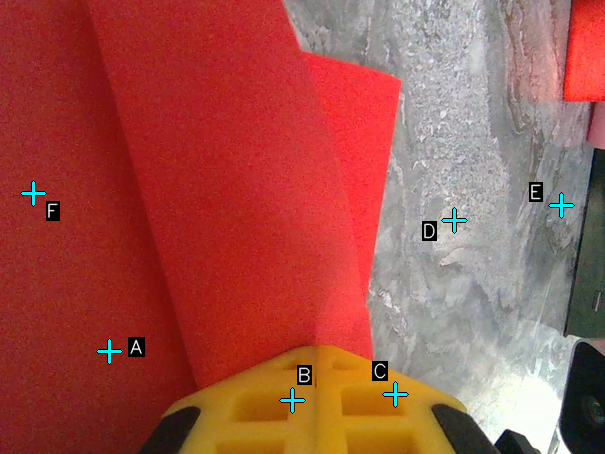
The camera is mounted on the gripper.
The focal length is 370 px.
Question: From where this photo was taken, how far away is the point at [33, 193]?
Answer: ~5.0 cm

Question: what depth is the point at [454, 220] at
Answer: ~14.2 cm

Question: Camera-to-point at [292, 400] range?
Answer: ~6.6 cm

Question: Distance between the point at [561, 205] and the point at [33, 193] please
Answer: ~29.7 cm

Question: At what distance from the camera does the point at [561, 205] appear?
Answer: ~25.5 cm

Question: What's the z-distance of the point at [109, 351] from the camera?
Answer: ~6.1 cm

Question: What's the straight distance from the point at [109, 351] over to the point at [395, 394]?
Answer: ~5.1 cm

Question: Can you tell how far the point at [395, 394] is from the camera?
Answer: ~6.8 cm

